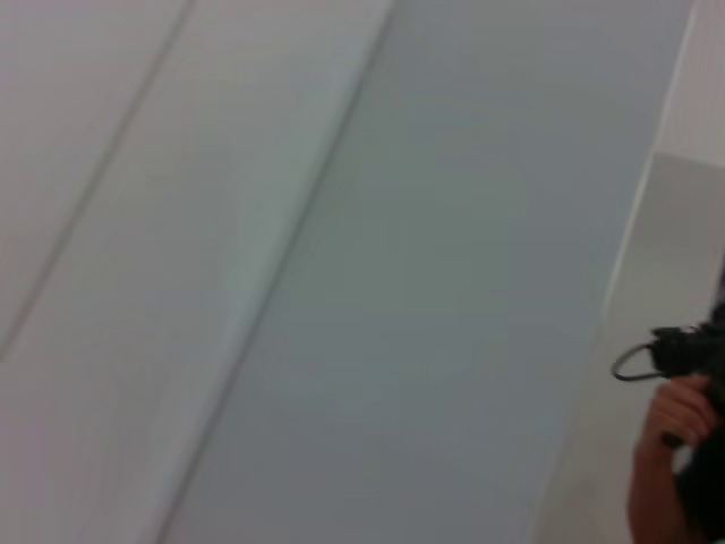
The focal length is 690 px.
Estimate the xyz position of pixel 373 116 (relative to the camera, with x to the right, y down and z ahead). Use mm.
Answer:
(24, -211, 915)

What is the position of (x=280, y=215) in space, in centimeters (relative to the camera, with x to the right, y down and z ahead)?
(-8.8, -7.0, 81.6)

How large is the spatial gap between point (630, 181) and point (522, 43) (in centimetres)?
23.4

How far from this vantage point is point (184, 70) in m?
0.557

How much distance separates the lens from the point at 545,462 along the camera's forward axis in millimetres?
741

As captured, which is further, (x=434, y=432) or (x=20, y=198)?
(x=434, y=432)

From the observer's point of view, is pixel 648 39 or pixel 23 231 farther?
pixel 648 39

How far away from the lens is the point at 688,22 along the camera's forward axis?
87.3 cm

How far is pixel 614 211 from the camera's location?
0.820 metres

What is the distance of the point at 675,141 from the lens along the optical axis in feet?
5.531

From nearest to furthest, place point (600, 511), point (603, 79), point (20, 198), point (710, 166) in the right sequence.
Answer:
point (20, 198), point (603, 79), point (600, 511), point (710, 166)

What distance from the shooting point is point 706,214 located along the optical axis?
5.376 ft

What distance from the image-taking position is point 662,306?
158.5cm

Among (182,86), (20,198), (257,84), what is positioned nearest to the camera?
(20,198)

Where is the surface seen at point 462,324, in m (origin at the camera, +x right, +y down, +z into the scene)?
(0.125, 0.057, 0.800)

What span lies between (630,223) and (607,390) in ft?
2.773

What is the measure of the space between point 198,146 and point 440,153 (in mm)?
368

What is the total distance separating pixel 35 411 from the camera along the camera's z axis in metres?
0.512

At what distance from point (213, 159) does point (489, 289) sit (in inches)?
14.07

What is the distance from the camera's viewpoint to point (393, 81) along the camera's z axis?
0.924m

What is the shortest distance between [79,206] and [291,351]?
0.384 metres

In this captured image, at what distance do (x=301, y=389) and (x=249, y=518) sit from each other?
152 mm
